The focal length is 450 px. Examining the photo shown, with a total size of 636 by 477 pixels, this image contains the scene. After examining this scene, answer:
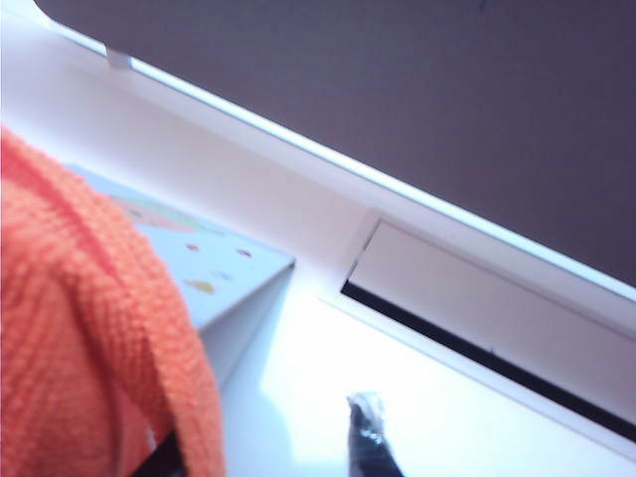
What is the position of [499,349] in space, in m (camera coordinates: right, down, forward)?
(0.131, 0.084, 0.339)

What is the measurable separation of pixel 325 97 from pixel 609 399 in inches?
12.60

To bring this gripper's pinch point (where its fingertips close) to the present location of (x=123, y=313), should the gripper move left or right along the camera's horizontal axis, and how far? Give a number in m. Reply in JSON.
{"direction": "left", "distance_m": 0.032}

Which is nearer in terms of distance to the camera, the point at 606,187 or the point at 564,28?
the point at 564,28

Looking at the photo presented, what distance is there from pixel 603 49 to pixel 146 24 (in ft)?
1.209

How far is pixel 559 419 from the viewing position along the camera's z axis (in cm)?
31.3

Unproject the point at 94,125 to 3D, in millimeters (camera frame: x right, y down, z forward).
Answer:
(-206, -100, 408)

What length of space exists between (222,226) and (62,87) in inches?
8.81

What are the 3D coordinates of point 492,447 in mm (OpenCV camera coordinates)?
(108, 135, 291)

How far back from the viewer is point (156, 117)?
1.421 ft

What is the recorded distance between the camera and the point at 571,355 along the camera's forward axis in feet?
1.145

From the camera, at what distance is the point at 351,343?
1.045 ft

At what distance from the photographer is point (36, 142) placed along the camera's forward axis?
38.0 cm

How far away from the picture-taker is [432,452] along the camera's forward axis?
0.282 metres

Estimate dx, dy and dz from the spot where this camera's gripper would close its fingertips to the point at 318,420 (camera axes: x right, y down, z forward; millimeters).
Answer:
(6, 76, 184)

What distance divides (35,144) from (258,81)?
0.637ft

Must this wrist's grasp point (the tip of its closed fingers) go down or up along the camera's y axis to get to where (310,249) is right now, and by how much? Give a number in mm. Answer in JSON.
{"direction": "up", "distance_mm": 27}

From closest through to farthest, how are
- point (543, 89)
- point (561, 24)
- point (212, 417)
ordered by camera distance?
point (212, 417), point (561, 24), point (543, 89)

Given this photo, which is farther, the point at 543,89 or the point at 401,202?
the point at 401,202

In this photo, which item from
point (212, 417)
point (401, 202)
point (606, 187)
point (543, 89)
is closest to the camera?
point (212, 417)

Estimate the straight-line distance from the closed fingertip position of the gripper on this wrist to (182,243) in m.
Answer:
0.184

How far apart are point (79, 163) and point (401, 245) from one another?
278mm

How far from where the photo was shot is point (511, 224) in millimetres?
391

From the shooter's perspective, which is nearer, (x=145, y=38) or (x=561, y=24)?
(x=561, y=24)

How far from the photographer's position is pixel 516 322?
0.359m

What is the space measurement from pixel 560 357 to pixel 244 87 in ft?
1.140

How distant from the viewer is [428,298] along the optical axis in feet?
1.171
